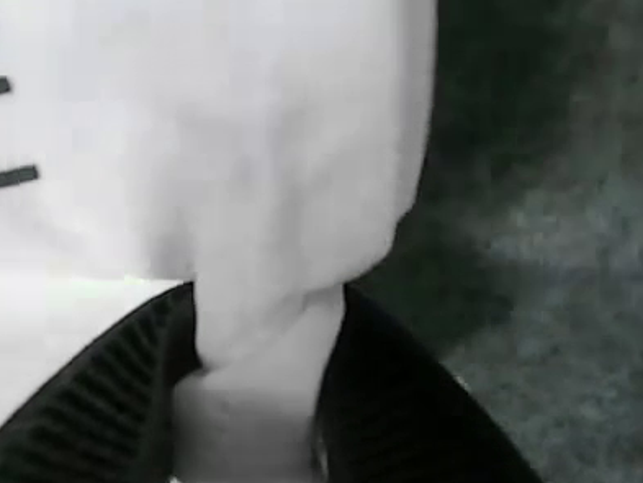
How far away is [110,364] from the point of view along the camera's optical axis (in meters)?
0.107

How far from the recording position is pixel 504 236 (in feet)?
0.445

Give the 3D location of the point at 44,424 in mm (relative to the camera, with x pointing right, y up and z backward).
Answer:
(-35, -23, -95)

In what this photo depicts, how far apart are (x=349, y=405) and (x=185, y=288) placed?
0.038 m

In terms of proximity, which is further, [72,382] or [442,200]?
[442,200]

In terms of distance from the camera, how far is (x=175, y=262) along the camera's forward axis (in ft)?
0.429

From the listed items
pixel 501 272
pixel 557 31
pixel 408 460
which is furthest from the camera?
pixel 501 272

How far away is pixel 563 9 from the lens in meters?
0.116

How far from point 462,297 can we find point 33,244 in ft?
0.261

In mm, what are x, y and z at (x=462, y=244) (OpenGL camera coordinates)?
(26, -1, -137)

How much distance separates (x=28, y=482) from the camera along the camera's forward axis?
86 mm

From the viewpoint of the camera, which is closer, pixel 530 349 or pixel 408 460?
pixel 408 460

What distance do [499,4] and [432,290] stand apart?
5.4 centimetres

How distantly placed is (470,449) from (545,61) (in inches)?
2.48

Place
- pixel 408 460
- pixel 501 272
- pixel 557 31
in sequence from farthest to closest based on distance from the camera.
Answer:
pixel 501 272
pixel 557 31
pixel 408 460

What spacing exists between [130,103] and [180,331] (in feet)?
0.124

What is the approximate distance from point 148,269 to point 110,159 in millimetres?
21

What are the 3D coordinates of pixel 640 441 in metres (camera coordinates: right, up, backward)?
(0.064, -0.040, -0.155)

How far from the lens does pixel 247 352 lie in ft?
0.387

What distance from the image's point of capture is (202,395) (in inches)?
4.46

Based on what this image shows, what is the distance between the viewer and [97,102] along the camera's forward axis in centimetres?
12.0

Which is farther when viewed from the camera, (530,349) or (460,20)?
(530,349)

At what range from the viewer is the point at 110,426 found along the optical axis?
0.097 metres
